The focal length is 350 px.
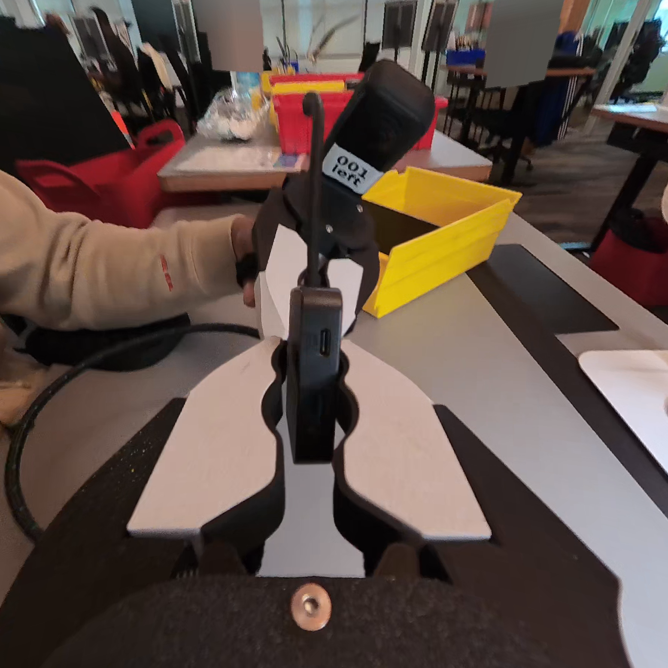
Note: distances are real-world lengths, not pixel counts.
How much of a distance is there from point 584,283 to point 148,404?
2.031ft

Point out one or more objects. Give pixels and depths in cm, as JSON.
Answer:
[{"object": "yellow bin", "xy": [440, 238], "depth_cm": 44.9}]

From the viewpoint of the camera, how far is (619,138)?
1.846 m

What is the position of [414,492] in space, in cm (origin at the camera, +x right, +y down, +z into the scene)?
(1.6, 3.3, 6.9)

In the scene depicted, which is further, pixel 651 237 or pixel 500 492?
pixel 651 237

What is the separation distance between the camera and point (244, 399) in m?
0.091

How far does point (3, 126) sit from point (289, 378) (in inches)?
47.03

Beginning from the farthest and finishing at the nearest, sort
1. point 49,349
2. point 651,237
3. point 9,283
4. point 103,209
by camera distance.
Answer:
point 651,237 > point 103,209 > point 49,349 > point 9,283

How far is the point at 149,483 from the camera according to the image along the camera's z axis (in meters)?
0.066

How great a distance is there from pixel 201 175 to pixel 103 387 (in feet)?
1.894

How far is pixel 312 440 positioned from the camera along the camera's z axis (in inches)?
4.50

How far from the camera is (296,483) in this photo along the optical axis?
0.912ft

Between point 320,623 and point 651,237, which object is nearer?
point 320,623

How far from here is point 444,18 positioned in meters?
3.055

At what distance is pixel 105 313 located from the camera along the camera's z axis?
0.370 metres

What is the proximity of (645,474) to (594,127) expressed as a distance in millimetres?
6739

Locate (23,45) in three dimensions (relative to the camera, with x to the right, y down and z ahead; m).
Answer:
(-0.809, -0.738, 0.915)

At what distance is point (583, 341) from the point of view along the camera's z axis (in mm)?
440
